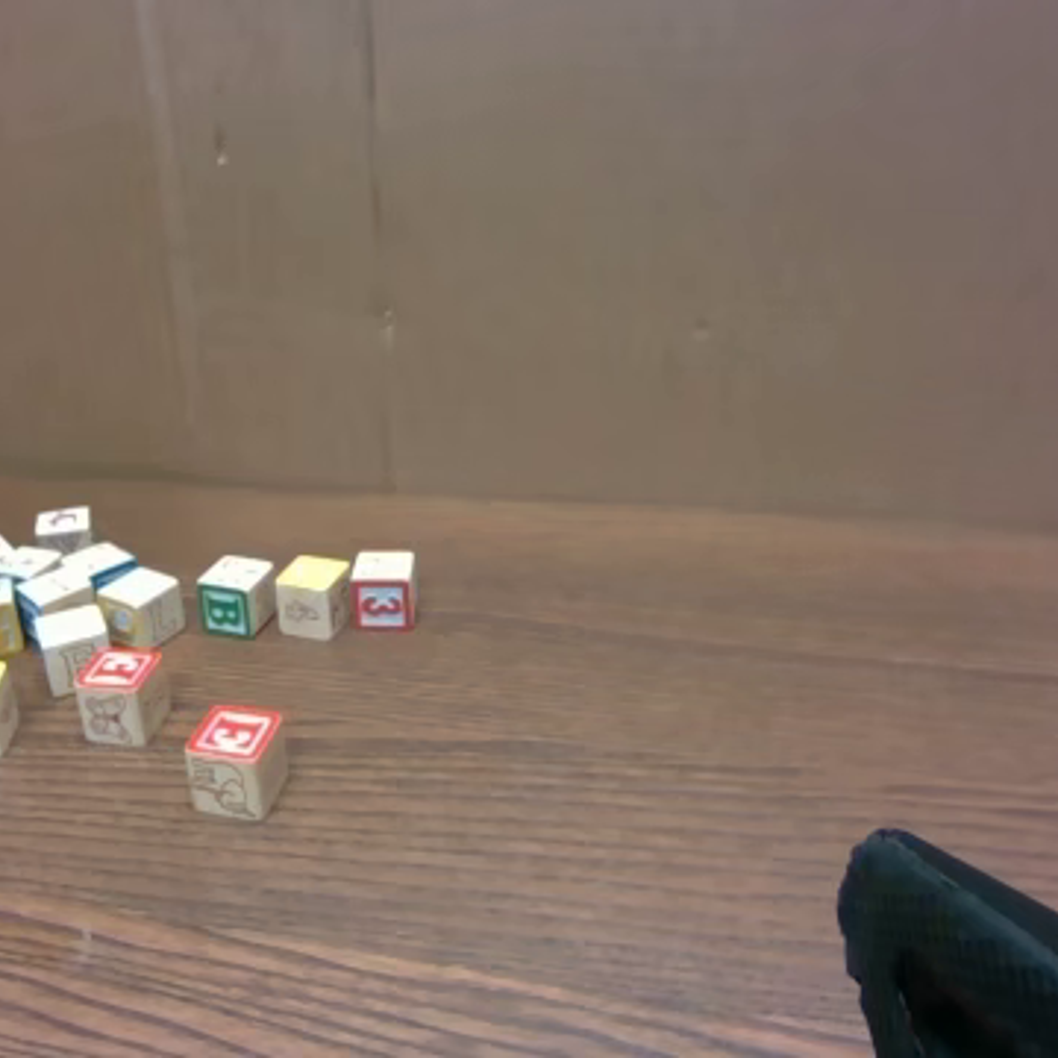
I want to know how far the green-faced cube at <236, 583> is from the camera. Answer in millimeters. 486
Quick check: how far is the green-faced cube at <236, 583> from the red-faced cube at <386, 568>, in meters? 0.077
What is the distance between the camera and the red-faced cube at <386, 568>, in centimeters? 49.0
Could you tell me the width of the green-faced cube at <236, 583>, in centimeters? 3.8
